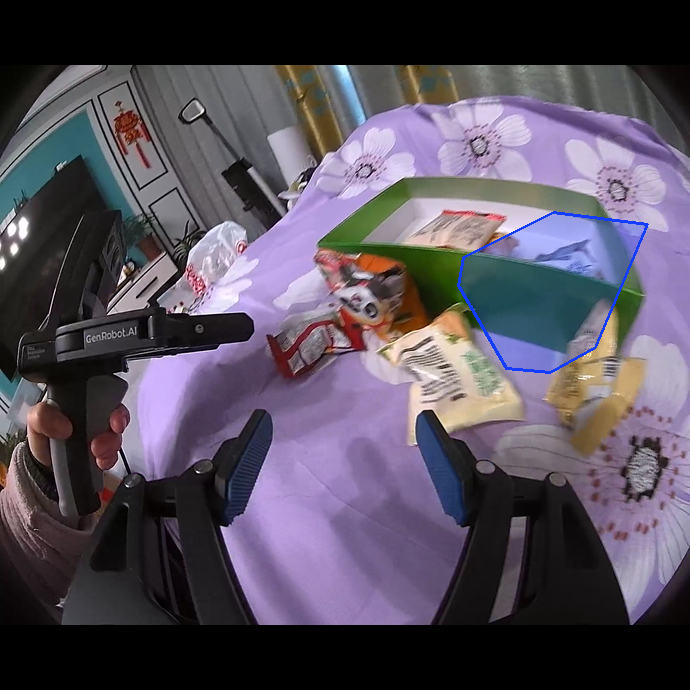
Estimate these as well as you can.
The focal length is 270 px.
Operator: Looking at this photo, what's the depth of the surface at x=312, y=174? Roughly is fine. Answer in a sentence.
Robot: It's about 26 inches away.
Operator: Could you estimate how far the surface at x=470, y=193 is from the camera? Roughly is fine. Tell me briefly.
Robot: About 11 inches.
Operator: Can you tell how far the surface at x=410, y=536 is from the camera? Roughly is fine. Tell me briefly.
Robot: 4 inches from the camera.
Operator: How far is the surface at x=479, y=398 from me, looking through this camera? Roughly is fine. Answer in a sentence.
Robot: I'd say 6 inches.
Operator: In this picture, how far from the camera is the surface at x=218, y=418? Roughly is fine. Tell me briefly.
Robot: Roughly 8 inches from the viewpoint.
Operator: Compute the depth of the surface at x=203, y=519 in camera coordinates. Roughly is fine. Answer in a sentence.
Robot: Its depth is about 2 inches.
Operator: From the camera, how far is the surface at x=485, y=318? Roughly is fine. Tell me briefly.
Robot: Roughly 7 inches from the viewpoint.
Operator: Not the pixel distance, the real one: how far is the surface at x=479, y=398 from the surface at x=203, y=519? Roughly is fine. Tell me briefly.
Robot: Just about 6 inches.
